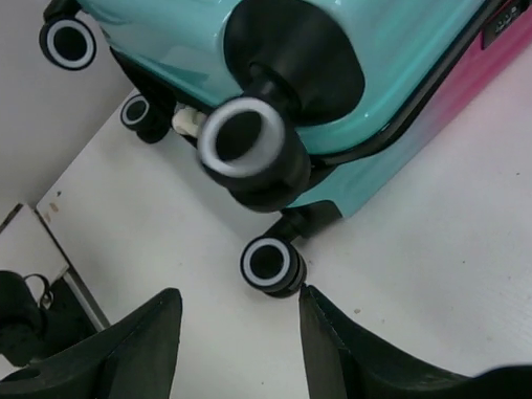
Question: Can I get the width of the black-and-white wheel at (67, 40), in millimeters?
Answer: 32 mm

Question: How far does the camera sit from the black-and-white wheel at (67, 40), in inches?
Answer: 9.4 in

